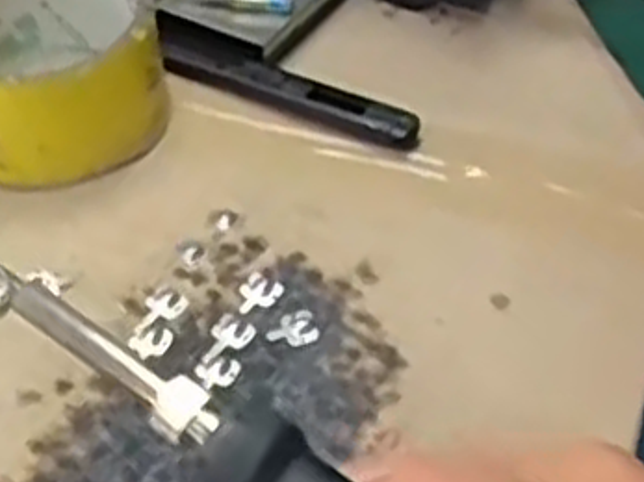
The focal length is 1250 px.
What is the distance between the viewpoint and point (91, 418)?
37.5 cm

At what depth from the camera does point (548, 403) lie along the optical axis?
15.06 inches

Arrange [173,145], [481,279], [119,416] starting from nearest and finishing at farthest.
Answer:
[119,416], [481,279], [173,145]

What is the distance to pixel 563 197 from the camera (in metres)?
0.440

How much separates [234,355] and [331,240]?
0.056 metres

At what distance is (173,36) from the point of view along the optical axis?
48.1 cm

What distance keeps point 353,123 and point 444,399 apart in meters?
0.124

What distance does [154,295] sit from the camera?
16.00 inches

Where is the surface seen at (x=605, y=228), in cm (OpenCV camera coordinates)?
(9.8, -0.4, 43.3)

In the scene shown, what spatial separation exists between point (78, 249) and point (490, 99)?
166 mm

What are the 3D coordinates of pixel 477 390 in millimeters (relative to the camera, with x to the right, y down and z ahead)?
(47, 45, 382)

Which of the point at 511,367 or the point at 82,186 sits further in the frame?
the point at 82,186

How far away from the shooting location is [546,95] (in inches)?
18.73

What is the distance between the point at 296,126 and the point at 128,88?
0.218 ft

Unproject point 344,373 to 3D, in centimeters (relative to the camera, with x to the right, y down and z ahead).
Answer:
(0.7, 4.1, 38.6)

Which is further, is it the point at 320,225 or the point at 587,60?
the point at 587,60

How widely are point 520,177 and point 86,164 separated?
0.154 metres

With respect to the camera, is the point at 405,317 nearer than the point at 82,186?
Yes

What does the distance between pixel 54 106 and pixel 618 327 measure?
202 millimetres

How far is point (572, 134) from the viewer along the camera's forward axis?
0.457 meters

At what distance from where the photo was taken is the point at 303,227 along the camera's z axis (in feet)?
1.399

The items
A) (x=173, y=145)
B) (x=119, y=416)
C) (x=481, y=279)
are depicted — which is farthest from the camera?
(x=173, y=145)

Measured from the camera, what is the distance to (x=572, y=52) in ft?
1.629
